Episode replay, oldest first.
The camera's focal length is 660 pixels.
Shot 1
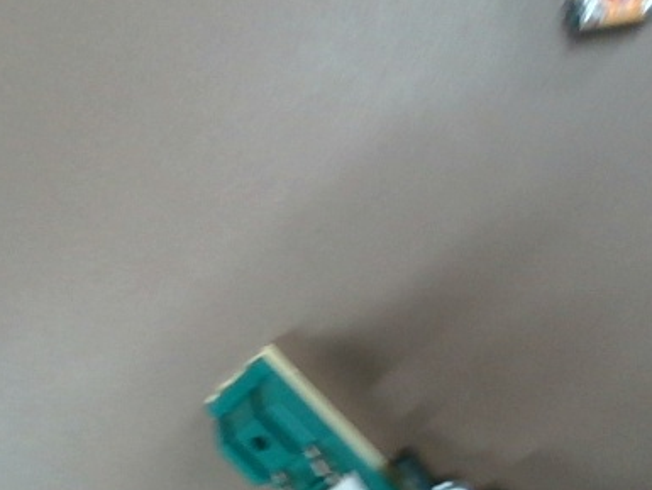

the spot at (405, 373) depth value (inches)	14
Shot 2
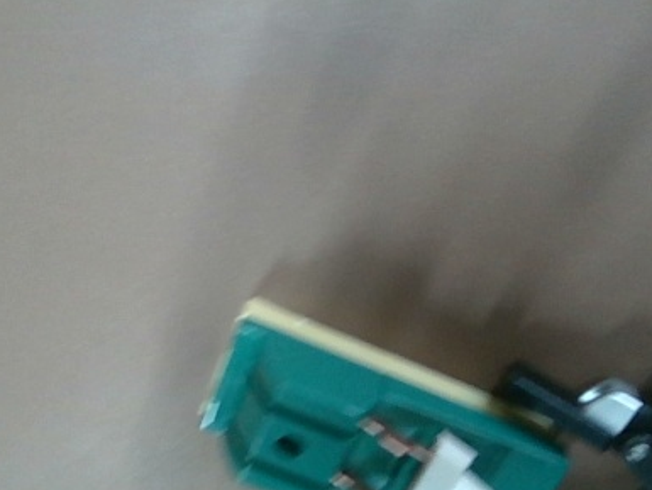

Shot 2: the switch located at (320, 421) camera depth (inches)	8
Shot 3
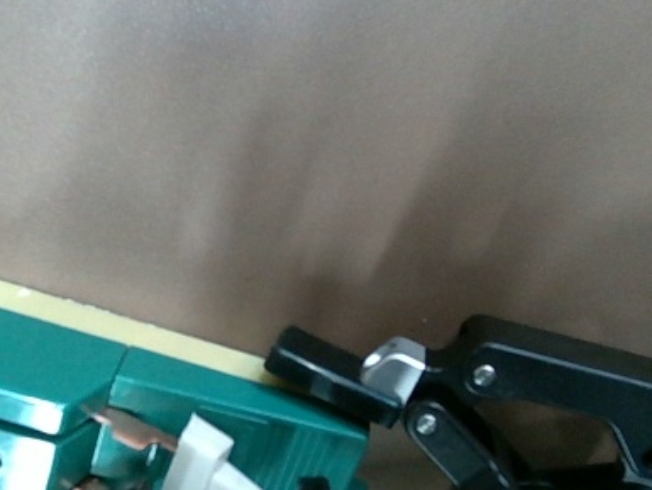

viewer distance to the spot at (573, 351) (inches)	6
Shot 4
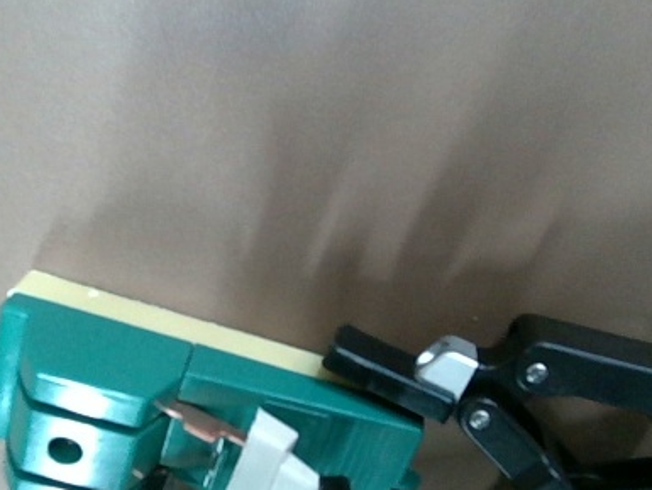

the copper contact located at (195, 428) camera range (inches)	6
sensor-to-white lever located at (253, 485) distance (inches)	6
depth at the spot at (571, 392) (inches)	6
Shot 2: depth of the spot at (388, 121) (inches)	8
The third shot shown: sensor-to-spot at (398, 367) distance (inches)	6
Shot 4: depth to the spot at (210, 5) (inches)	7
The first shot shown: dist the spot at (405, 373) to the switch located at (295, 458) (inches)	3
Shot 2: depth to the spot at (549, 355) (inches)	9
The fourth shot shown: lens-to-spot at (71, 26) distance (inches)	7
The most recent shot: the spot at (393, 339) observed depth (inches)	8
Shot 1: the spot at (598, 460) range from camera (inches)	14
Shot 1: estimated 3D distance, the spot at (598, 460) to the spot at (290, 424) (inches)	7
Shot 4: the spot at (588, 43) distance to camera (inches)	7
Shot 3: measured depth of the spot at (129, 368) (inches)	6
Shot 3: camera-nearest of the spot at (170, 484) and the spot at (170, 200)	spot at (170, 484)
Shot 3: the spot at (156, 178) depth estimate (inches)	7
